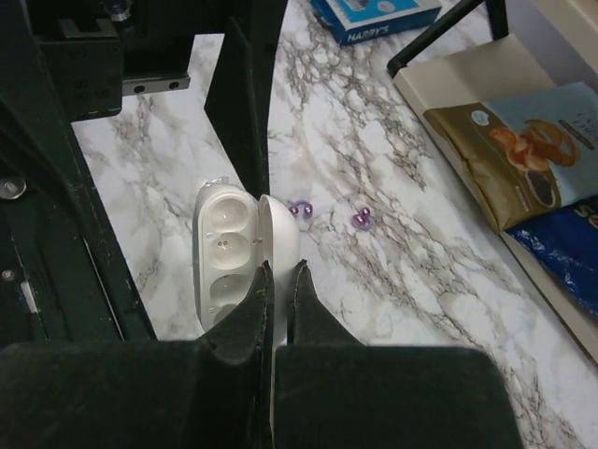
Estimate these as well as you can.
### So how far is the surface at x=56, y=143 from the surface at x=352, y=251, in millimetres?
355 millimetres

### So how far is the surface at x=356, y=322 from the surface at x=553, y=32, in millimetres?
555 millimetres

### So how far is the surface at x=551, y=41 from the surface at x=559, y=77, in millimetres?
58 millimetres

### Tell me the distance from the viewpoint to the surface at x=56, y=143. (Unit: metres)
0.136 metres

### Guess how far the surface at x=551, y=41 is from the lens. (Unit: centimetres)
58.5 centimetres

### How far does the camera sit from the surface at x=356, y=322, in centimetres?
41.9 centimetres

